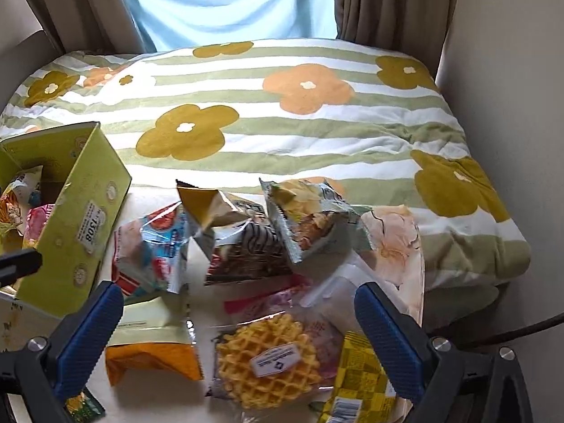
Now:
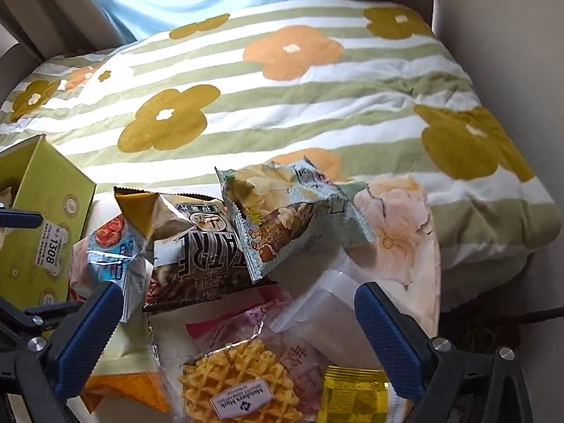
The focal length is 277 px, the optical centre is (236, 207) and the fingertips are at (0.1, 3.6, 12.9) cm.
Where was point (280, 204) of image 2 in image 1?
[315, 210]
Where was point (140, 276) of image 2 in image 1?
[185, 259]
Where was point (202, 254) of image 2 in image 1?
[253, 241]
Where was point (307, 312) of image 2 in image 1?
[330, 292]
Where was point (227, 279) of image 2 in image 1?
[265, 265]
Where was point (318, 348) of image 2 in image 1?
[334, 324]
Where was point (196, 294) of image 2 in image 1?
[244, 273]
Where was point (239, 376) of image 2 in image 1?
[275, 340]
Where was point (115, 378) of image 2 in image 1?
[155, 346]
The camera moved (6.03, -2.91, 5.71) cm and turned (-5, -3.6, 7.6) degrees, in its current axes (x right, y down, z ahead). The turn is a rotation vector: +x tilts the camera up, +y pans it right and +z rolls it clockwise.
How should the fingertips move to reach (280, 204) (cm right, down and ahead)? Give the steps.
Match in image 1: (315, 210)
Lens distortion: small
With the camera's turn undone = (315, 210) rotated by (5, 3.6, -7.6) degrees = (333, 174)
Shift in x = 333 - 280 = 53 px
Pixels from centre = 333 - 236 = 97 px
Depth = (focal length · move right - pixels from centre · move ahead) / shift = (277 · 6.03 - 97 · 5.71) / 53 = (1670.31 - 553.87) / 53 = 1116.44 / 53 = 21.1 cm
Right of the camera = (x - centre x) · depth / focal length = (280 - 236) · 21.1 / 277 = 3.4 cm
Down from the camera = (y - centre y) · depth / focal length = (204 - 207) · 21.1 / 277 = -0.2 cm
From the fingertips = (right, down, depth) - fingertips = (3.4, -0.2, 21.1) - (0.1, 3.6, 12.9) = (3.3, -3.8, 8.2) cm
Between the fingers? no
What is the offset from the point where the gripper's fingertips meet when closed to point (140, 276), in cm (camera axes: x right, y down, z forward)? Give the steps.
Match in image 1: (185, 259)
Lens distortion: too large to triangulate
Depth ≈ 22.3 cm
Right of the camera ≈ -8.3 cm
Down from the camera ≈ 5.9 cm
From the fingertips = (right, down, depth) - fingertips = (-8.3, 5.9, 22.3) - (0.1, 3.6, 12.9) = (-8.4, 2.3, 9.4) cm
Between the fingers? no
